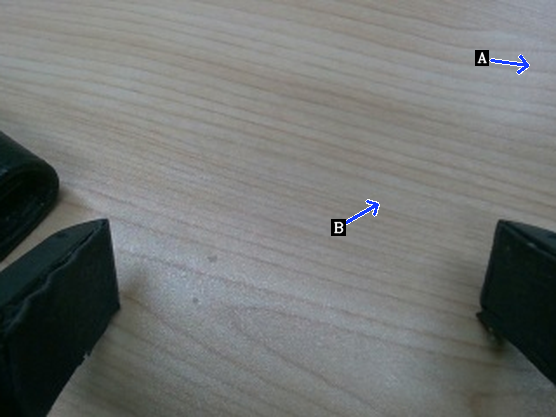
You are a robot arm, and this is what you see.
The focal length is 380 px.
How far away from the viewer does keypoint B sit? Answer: roughly 10.8 cm
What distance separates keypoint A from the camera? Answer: roughly 13.5 cm
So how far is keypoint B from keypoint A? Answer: roughly 8.2 cm
